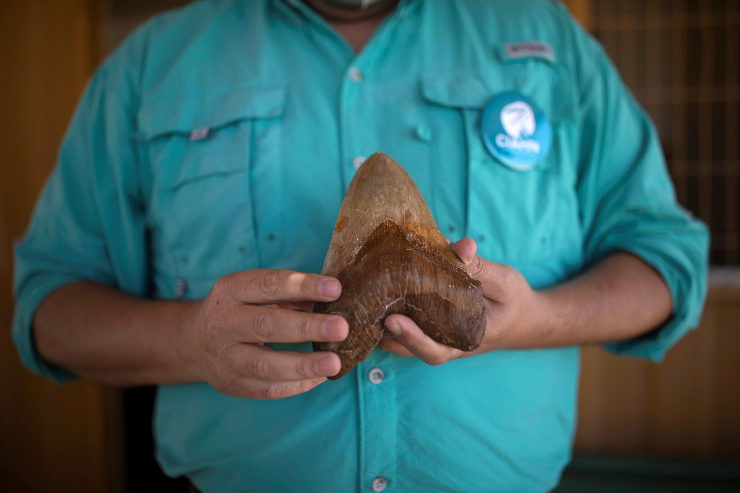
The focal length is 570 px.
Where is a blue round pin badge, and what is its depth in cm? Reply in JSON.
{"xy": [516, 131], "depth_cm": 46.8}
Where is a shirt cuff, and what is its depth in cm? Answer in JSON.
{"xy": [679, 287], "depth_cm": 47.8}
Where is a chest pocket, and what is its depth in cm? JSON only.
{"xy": [212, 184], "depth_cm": 45.8}
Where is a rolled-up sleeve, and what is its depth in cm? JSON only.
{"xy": [86, 207], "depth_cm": 50.6}
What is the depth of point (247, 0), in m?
0.52
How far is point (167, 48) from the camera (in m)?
0.51
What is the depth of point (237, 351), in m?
0.35
